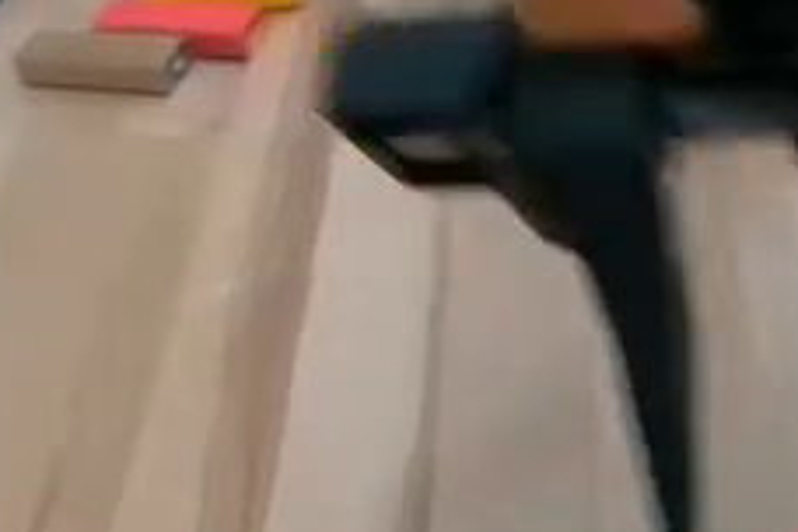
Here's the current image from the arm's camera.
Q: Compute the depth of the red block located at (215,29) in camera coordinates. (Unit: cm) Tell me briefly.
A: Looks like 47.9 centimeters.
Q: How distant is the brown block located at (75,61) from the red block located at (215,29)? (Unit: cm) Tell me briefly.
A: About 6.2 centimeters apart.
